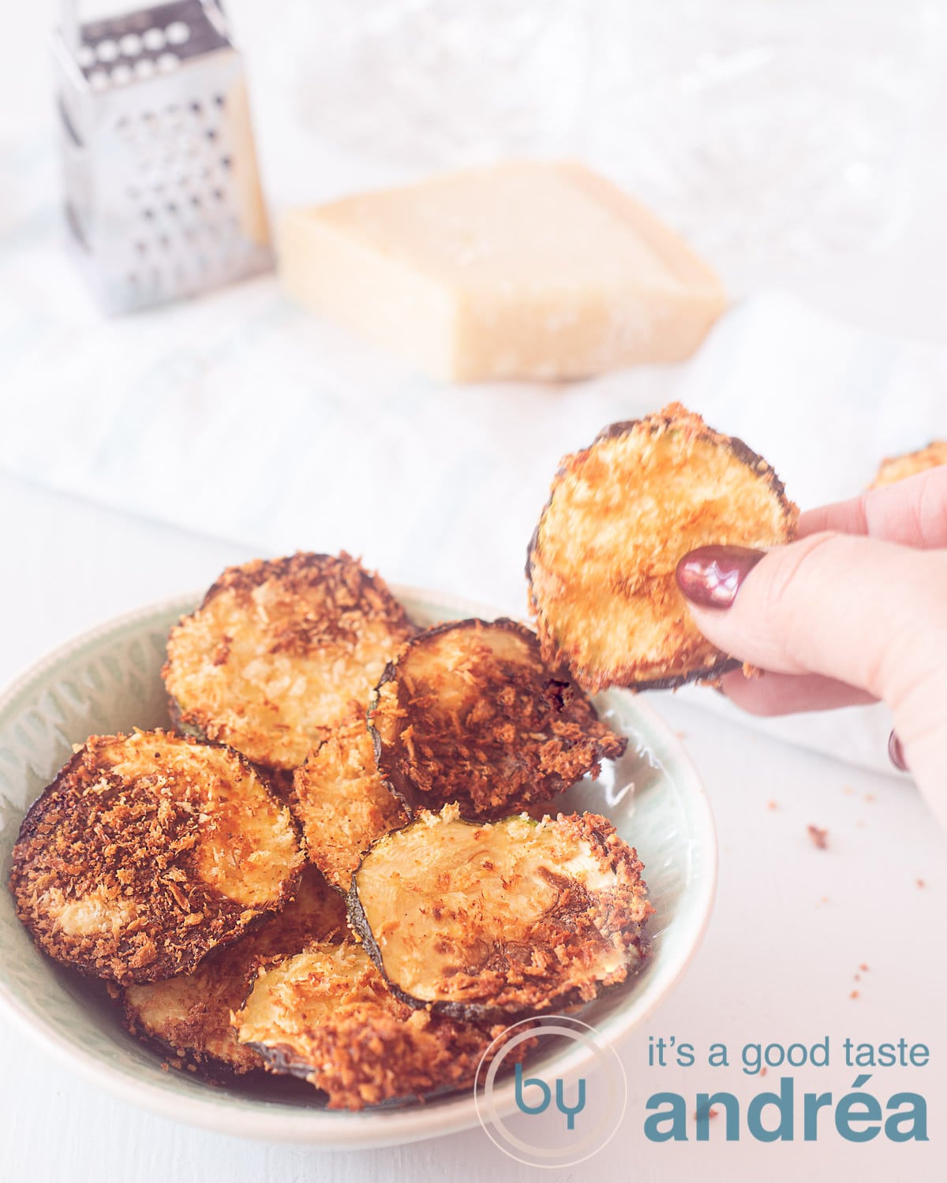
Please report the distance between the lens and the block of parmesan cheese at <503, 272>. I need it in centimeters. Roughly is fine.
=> Depth: 49 cm.
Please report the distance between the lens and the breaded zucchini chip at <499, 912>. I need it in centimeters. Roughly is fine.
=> Depth: 28 cm.
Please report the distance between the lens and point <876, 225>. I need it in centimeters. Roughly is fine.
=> Depth: 59 cm.
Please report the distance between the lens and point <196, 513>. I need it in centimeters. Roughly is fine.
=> Depth: 44 cm.
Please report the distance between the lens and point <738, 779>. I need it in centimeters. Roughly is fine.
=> Depth: 38 cm.
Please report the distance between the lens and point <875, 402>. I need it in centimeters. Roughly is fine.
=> Depth: 45 cm.
